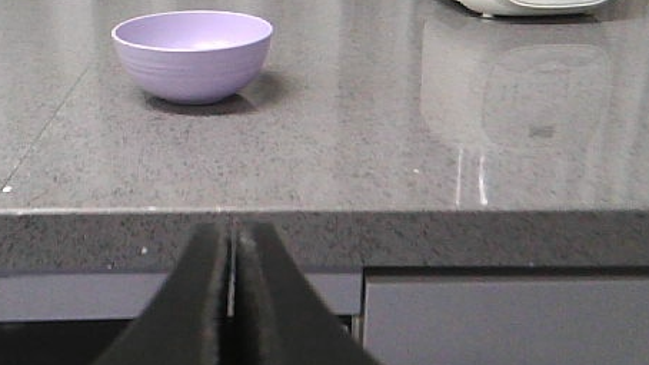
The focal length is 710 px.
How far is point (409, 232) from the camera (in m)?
0.416
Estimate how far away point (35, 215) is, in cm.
41.5
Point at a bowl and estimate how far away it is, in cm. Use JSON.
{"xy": [186, 56], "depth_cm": 52.5}
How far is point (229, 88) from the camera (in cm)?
55.7
